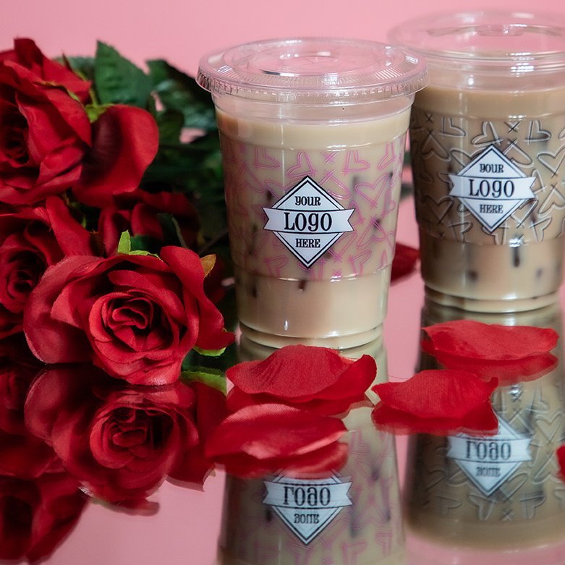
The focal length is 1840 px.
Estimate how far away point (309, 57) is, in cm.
81.6
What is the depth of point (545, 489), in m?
0.691
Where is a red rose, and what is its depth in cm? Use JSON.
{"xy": [124, 314], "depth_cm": 74.8}
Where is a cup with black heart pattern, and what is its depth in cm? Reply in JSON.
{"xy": [497, 152], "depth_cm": 82.4}
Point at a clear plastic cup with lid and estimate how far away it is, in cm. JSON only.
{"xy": [312, 179], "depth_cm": 76.9}
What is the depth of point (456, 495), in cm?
69.1
